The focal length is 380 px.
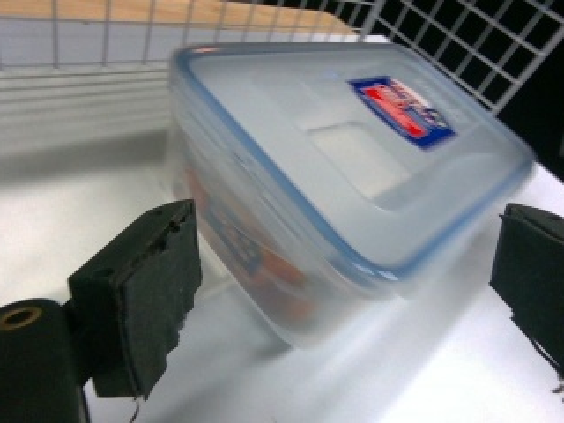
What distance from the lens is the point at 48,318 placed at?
6.3cm

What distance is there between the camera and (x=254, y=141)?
0.433 feet

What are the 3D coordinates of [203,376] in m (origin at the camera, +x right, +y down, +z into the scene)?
(-0.031, 0.066, 0.155)

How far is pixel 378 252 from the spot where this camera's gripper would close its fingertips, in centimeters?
1.5

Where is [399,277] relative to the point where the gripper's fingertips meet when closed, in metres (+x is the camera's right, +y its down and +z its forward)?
(0.017, 0.014, 0.005)

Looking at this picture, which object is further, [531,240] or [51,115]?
[51,115]

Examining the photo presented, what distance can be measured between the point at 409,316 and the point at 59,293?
0.172 meters

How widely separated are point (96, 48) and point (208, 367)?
217mm

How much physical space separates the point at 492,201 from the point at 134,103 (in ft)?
0.664

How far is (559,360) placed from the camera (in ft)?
0.242

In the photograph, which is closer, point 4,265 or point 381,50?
point 4,265

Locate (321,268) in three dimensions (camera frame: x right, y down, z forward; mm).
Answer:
(13, 18, 123)

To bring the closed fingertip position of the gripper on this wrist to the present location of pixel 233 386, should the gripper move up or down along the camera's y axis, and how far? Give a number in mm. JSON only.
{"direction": "down", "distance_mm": 65}

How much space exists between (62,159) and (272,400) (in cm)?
14.6

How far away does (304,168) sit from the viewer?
13.3cm

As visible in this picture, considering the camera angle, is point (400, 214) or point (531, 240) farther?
point (400, 214)

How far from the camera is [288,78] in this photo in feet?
0.547

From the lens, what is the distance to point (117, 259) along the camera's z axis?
2.81 inches

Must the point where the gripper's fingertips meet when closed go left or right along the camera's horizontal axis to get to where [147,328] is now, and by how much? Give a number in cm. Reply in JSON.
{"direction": "left", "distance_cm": 4.4}

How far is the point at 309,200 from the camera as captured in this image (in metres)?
0.123

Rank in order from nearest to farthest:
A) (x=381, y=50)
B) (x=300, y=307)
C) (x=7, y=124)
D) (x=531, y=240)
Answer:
(x=531, y=240), (x=300, y=307), (x=7, y=124), (x=381, y=50)

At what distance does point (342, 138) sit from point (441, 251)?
0.058 m

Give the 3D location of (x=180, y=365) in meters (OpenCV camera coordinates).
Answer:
(-0.040, 0.062, 0.155)

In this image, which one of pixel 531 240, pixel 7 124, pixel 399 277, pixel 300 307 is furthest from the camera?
pixel 7 124

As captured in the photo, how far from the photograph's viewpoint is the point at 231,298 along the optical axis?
0.183 m

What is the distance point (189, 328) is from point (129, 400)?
36 millimetres

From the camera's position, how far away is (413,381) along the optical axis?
0.186 meters
